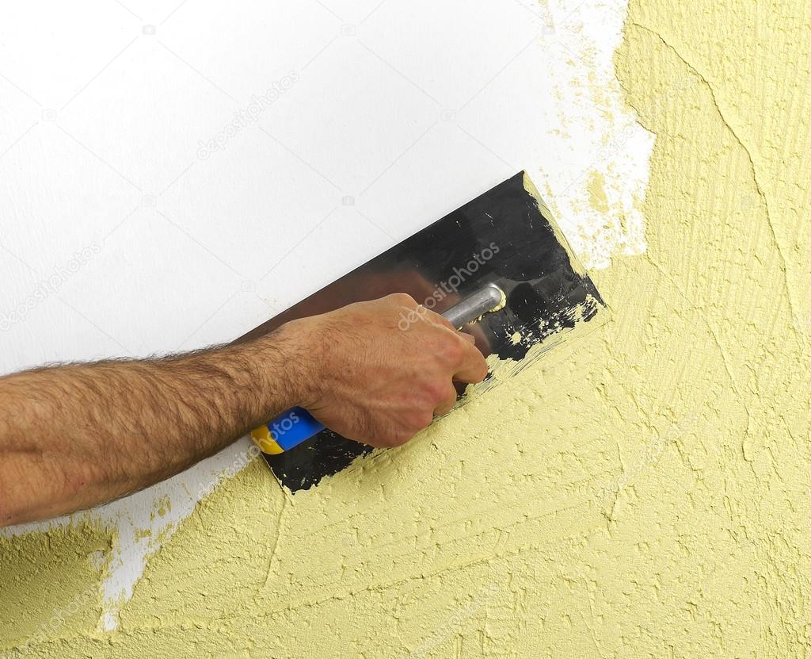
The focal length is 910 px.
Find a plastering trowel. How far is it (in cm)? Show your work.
Location: (461, 286)
Edge pixels: (257, 442), (555, 226)
Size in pixels = √((555 - 257)² + (442 - 226)²) = 368 px
True size ≈ 26.5 cm
Depth = focal length · true size / size in pixels = 910 · 26.5 / 368 = 65.5 cm
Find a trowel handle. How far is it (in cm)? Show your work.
Location: (309, 425)
Edge pixels: (260, 447), (499, 289)
Size in pixels = √((499 - 260)² + (447 - 289)²) = 287 px
True size ≈ 20.0 cm
Depth = focal length · true size / size in pixels = 910 · 20.0 / 287 = 63.4 cm
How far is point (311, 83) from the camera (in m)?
0.66
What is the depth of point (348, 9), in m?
0.66
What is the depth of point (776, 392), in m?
0.66
